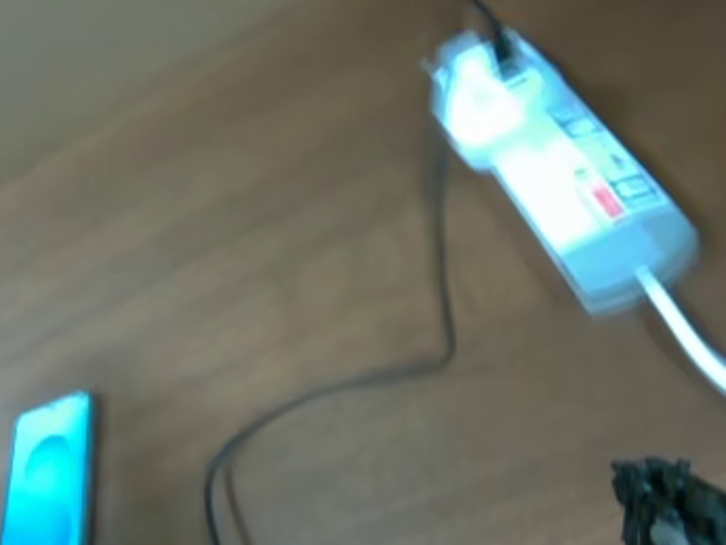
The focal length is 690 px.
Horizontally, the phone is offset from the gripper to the left.
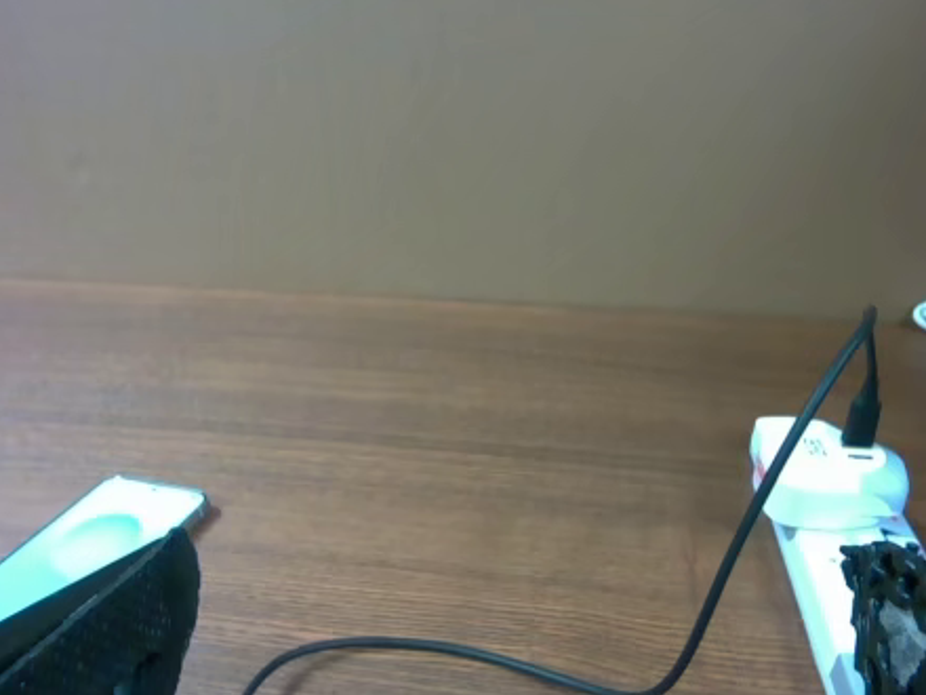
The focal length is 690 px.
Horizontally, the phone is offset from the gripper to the left.
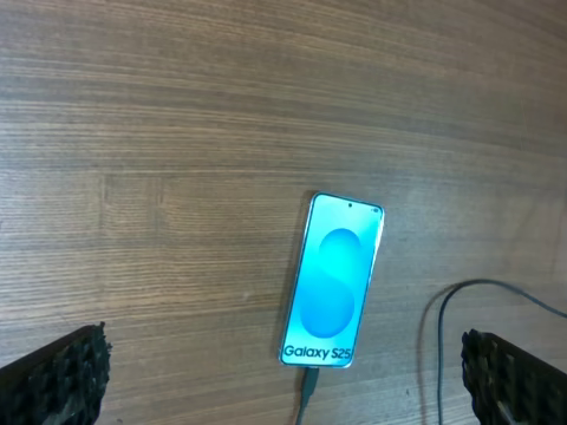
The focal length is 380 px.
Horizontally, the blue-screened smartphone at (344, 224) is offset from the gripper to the right.
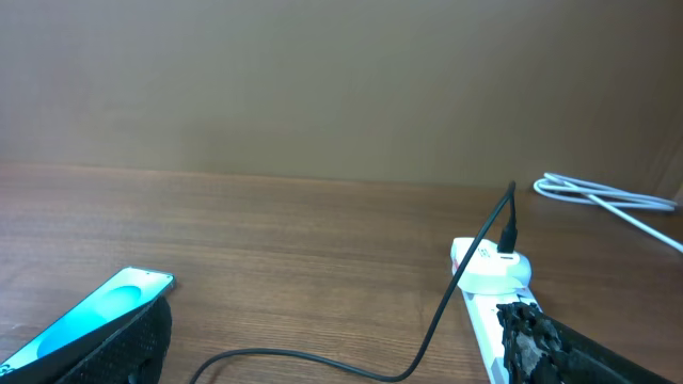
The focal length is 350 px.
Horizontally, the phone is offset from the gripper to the left.
